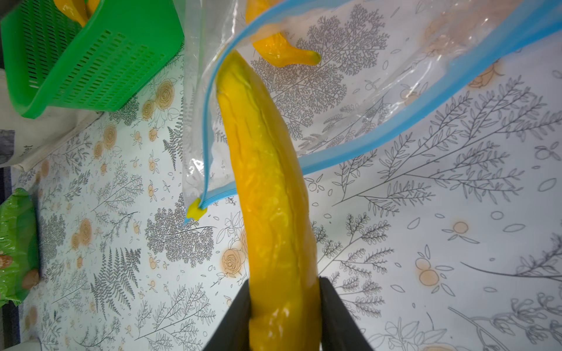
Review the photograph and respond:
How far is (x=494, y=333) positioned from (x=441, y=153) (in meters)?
0.12

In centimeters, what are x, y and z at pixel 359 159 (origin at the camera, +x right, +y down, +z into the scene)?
(6.8, -1.5, 17.6)

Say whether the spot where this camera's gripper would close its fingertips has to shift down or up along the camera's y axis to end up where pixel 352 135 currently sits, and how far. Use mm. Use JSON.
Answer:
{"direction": "up", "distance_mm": 86}

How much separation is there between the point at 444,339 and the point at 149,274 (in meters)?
0.34

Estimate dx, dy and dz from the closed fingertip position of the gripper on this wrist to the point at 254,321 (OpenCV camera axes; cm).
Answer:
(-1.1, -0.3, -2.5)

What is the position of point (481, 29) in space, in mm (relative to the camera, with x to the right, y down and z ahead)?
(146, -102, 145)

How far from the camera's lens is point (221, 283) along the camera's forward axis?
0.758 feet

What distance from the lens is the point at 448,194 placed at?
5.87 inches

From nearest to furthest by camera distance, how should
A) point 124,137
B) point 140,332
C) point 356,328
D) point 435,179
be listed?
point 356,328, point 435,179, point 140,332, point 124,137

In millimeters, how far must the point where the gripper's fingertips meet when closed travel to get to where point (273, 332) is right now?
29

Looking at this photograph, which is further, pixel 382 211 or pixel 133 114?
pixel 133 114

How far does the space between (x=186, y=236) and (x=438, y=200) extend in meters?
0.27

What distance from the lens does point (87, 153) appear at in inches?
14.33

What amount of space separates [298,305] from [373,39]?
0.665 feet

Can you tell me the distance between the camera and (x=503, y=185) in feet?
0.45

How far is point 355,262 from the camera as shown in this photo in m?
0.17

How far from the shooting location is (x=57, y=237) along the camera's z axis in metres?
0.40

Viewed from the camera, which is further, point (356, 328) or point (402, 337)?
point (402, 337)

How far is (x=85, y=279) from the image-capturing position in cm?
34.9

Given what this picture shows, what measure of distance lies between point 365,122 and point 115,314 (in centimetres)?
44.2

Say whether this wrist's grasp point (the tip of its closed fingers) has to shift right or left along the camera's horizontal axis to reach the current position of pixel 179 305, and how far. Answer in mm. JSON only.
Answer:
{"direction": "left", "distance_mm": 136}

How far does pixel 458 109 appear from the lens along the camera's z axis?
149 mm

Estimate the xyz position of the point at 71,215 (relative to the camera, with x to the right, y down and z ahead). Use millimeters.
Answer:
(-408, 69, 378)

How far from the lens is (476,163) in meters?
0.14

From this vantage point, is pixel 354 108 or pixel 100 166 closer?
pixel 354 108

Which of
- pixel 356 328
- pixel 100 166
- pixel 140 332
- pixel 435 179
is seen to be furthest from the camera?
pixel 100 166

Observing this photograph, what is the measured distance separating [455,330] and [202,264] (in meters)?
0.25
